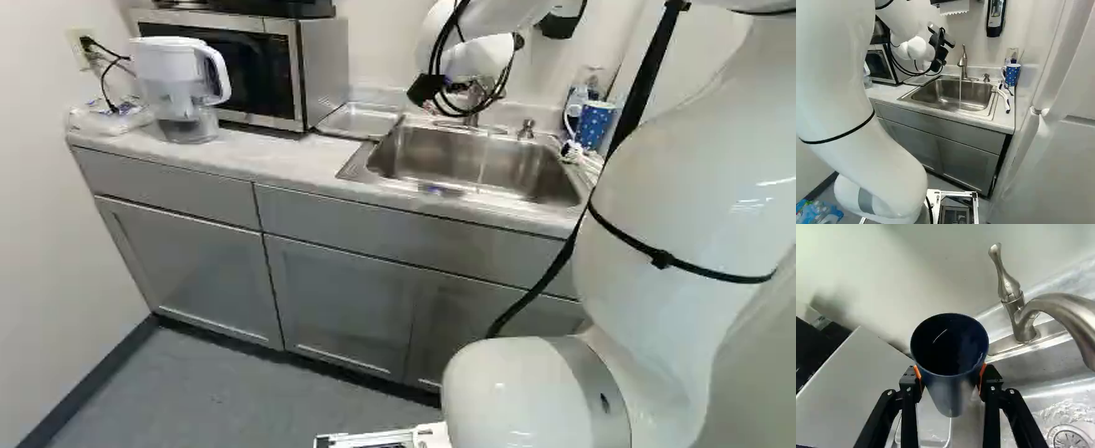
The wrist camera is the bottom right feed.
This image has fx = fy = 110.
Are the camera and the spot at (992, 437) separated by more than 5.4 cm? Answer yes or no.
yes
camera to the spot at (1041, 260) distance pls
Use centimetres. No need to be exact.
The depth of the spot at (1041, 260) is 30 cm.
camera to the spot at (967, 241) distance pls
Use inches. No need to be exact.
The depth of the spot at (967, 241) is 11 in.
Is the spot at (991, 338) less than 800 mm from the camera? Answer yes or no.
yes
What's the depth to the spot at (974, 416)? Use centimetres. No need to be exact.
The distance between the lens and the spot at (974, 416) is 42 cm.
